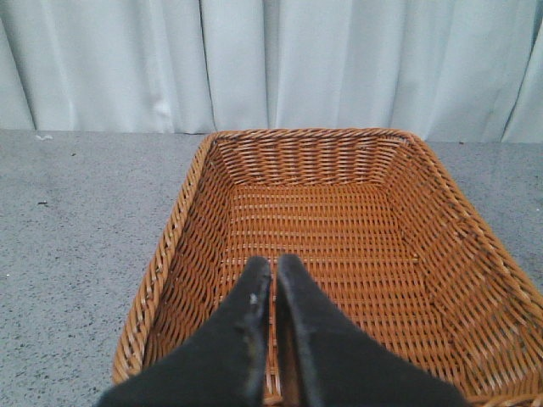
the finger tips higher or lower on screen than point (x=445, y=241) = lower
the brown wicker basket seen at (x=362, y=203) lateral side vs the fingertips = right
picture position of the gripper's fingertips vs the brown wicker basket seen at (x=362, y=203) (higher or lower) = lower
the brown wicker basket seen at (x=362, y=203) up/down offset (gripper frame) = 9.8 cm down
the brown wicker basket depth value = 43.8 cm
